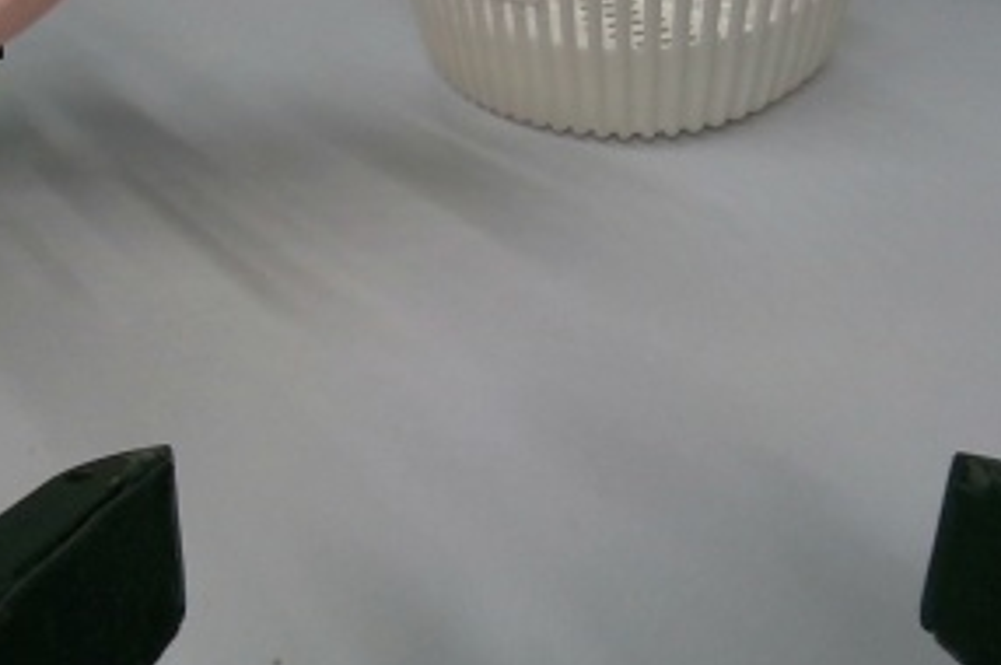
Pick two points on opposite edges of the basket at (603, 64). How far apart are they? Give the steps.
Real span ≈ 12.8 cm
Edge pixels: (435, 64), (820, 64)
Span in pixels = 820 - 435 = 385 px
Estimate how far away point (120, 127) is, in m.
0.305
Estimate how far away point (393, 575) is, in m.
0.161
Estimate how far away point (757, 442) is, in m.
0.167
